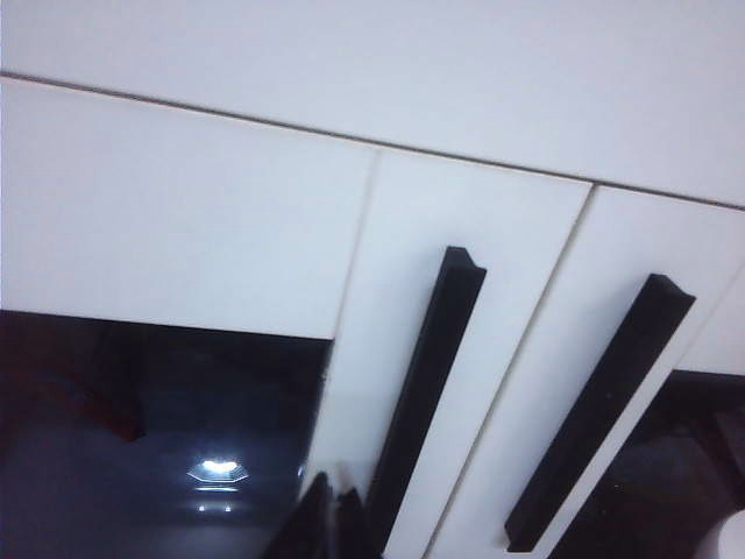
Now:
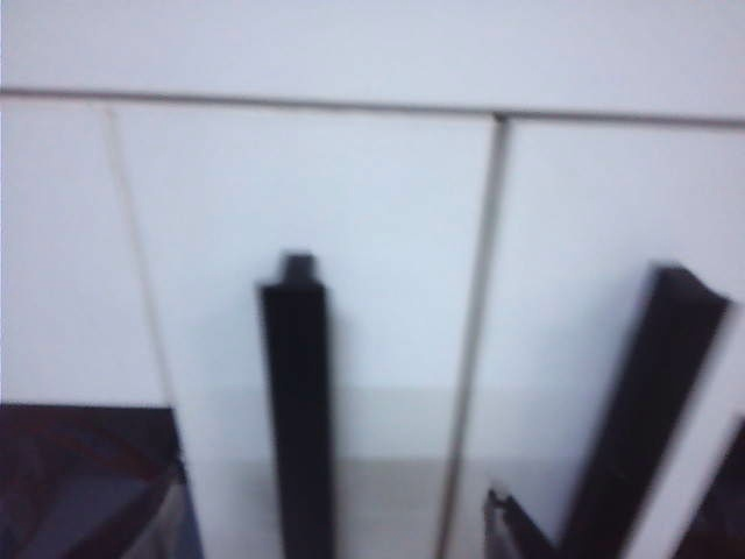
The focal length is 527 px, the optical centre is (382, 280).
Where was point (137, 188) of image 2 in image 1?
[377, 198]
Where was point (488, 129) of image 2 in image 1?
[586, 190]
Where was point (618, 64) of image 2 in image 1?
[661, 164]
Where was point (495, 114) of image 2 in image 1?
[593, 182]
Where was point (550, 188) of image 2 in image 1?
[608, 225]
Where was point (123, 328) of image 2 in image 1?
[330, 284]
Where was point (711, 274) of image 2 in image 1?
[678, 284]
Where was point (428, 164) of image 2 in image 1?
[548, 204]
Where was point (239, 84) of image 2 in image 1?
[459, 147]
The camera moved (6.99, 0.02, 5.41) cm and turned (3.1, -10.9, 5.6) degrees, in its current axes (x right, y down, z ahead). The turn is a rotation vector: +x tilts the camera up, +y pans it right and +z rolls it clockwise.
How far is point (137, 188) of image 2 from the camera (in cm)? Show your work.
In image 1: (377, 198)
Lens distortion: small
Without the rotation = (377, 198) rotated by (-3.1, 10.9, -5.6) degrees = (471, 222)
Parallax in x = 471 - 137 = 334 px
Pixels from centre = 471 - 382 = 89 px
Depth = (focal length × move right - pixels from centre × move ahead) / parallax = (527 × 6.99 - 89 × 5.41) / 334 = (3683.73 - 481.49) / 334 = 3202.24 / 334 = 9.6 cm
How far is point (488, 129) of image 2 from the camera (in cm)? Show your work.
In image 1: (586, 190)
Lens distortion: small
Without the rotation = (586, 190) rotated by (-3.1, 10.9, -5.6) degrees = (700, 186)
Parallax in x = 700 - 488 = 212 px
Pixels from centre = 700 - 382 = 318 px
Depth = (focal length × move right - pixels from centre × move ahead) / parallax = (527 × 6.99 - 318 × 5.41) / 212 = (3683.73 - 1720.38) / 212 = 1963.35 / 212 = 9.3 cm
